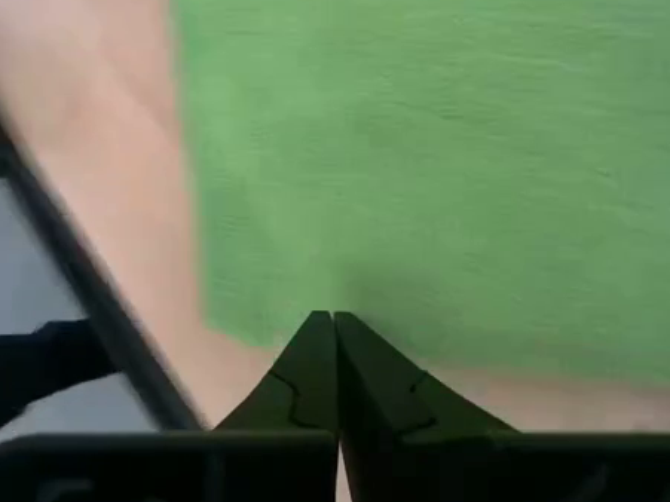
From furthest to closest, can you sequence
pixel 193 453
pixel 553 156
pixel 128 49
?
pixel 128 49 → pixel 553 156 → pixel 193 453

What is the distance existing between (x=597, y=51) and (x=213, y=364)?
12.1cm

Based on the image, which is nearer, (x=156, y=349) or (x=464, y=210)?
(x=464, y=210)

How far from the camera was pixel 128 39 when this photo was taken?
13.9 centimetres

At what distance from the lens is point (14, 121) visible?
0.164 metres

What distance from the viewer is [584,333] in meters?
0.101

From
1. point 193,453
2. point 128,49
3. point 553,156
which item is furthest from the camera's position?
point 128,49

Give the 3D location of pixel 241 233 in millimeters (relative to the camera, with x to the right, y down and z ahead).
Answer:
(-26, -5, 131)

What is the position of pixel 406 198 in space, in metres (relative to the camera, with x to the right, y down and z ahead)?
(0.016, -0.012, 0.112)

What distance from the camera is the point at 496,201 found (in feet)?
0.343

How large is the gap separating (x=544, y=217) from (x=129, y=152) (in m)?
0.116

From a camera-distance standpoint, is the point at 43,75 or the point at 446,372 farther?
the point at 43,75

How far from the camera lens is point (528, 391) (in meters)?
0.107

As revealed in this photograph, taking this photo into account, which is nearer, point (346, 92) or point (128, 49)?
point (346, 92)

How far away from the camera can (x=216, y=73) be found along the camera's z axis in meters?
0.128

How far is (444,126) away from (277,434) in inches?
3.38

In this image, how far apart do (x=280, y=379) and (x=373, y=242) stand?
0.052 metres

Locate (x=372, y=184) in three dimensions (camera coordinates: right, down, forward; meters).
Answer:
(0.008, -0.016, 0.115)

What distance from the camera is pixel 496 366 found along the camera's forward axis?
0.109 m

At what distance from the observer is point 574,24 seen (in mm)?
95

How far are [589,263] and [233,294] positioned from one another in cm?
8.7

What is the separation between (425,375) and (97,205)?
12.4 cm

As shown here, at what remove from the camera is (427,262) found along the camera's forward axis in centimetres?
11.2
